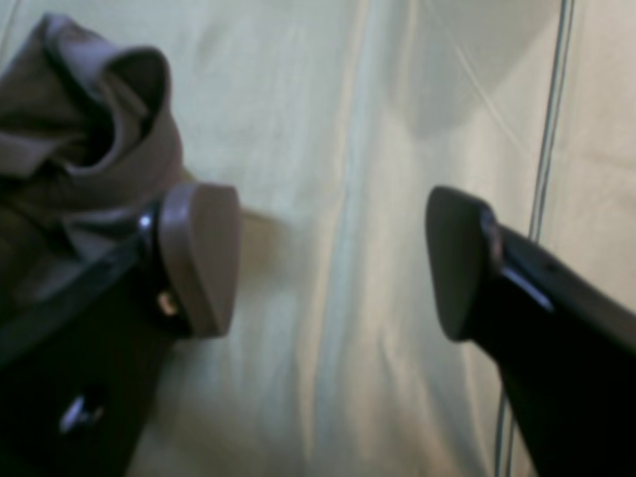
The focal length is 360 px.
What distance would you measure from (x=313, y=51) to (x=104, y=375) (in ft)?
0.808

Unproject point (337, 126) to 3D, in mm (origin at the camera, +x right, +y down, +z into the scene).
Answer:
(14, -76, 246)

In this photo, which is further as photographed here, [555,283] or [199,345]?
[199,345]

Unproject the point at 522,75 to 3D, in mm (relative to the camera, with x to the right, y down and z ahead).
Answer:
(145, -115, 250)

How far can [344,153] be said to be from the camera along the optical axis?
0.798 ft

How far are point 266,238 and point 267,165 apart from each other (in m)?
0.049

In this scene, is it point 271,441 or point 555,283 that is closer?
point 555,283

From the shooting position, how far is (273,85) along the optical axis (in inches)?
9.85

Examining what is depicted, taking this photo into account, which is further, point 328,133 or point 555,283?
point 328,133

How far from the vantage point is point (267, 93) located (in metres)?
0.249

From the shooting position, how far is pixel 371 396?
221 millimetres

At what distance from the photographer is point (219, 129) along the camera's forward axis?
9.66 inches

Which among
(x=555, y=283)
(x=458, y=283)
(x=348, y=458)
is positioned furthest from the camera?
(x=348, y=458)

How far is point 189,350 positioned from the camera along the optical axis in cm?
22.5

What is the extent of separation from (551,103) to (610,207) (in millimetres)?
81

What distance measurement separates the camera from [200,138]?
0.244m

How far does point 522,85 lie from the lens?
24.9cm

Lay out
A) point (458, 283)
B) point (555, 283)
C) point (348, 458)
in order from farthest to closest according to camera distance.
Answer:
point (348, 458)
point (458, 283)
point (555, 283)

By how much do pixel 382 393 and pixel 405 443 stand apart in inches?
1.26

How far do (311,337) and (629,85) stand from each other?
0.280 metres

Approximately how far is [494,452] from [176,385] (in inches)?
7.79

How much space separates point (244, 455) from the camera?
8.52 inches

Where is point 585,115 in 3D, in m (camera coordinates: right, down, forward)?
(0.186, -0.086, 0.244)
